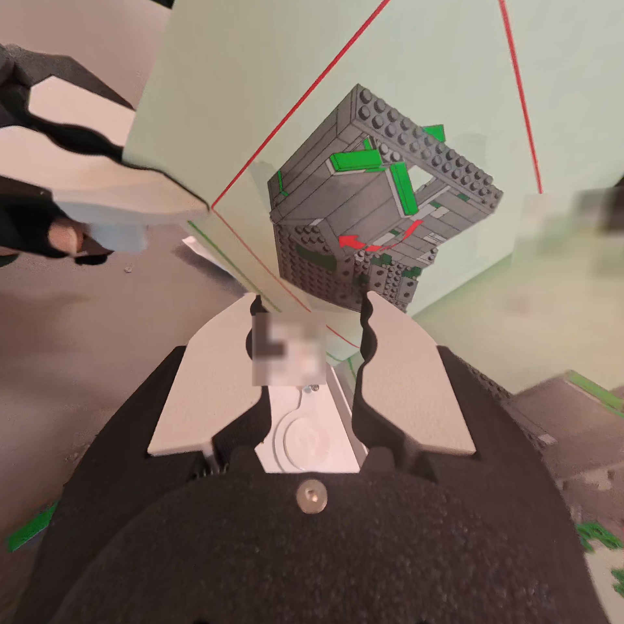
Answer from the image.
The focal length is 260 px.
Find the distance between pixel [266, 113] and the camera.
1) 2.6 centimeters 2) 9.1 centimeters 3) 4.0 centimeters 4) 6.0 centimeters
2) 9.1 centimeters
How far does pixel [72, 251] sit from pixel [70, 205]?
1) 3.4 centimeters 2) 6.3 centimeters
1) 3.4 centimeters
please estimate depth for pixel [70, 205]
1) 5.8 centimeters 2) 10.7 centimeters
2) 10.7 centimeters
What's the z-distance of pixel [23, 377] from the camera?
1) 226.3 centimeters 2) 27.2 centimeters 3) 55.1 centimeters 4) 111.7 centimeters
2) 27.2 centimeters
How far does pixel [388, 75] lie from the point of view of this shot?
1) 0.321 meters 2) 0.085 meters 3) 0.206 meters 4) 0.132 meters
2) 0.085 meters
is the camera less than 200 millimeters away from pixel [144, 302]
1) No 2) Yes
1) No
